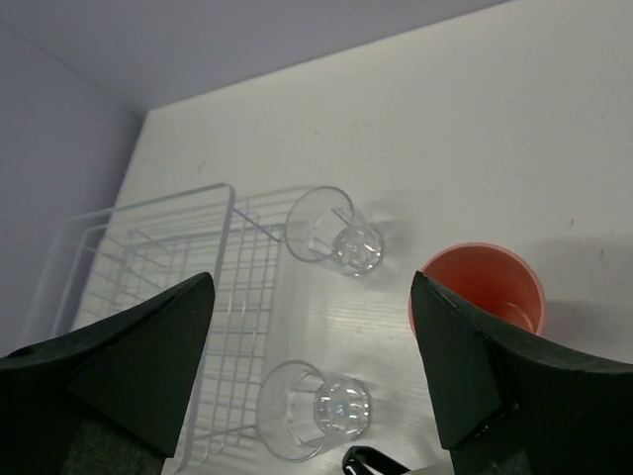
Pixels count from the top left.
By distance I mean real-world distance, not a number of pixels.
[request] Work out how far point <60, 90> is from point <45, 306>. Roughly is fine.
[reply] 0.43 m
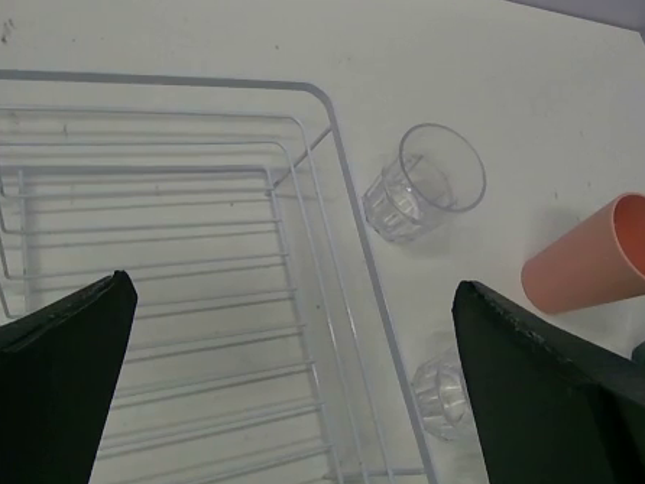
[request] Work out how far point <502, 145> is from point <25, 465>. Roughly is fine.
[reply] 0.62 m
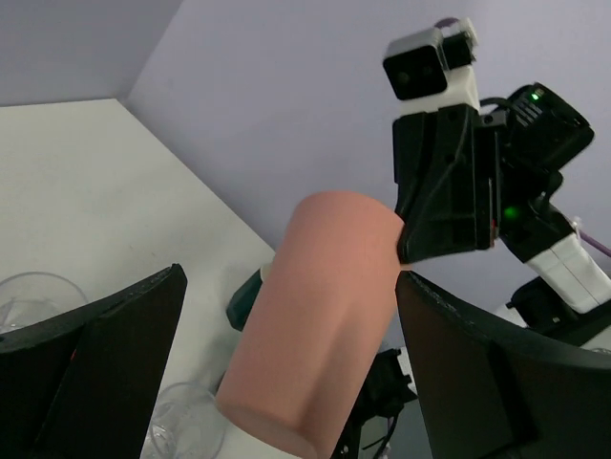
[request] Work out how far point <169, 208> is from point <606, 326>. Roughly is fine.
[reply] 0.70 m
